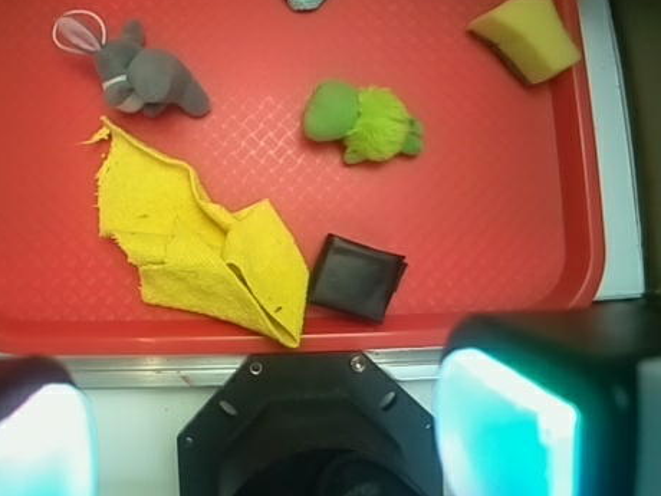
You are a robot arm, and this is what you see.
Input: What's the depth to the spot at (259, 309)?
Options: 59.5cm | 28.5cm
Output: 28.5cm
Input: Say the depth of the spot at (283, 52).
Options: 107.5cm | 17.0cm | 58.1cm | 31.4cm
Output: 31.4cm
Input: Give me the range from the camera to the spot at (285, 288).
Options: 14.6cm | 29.2cm
Output: 29.2cm
Input: Estimate how far the spot at (13, 140) lies from the spot at (259, 309) in the physical scene.
Options: 20.5cm | 13.4cm
Output: 20.5cm
Input: What is the true 3D distance from the spot at (25, 72) to the spot at (283, 52)?
Options: 26.5cm | 18.1cm
Output: 18.1cm
Input: How far is the spot at (25, 97) from the spot at (293, 154)?
Options: 19.1cm | 40.2cm
Output: 19.1cm
Input: How far into the scene is the spot at (293, 154), counting from the camera?
Options: 19.9cm | 50.0cm | 31.5cm | 12.5cm
Output: 31.5cm
Input: Give me the range from the camera to the spot at (13, 140).
Options: 125.4cm | 77.1cm | 29.2cm | 47.5cm
Output: 29.2cm
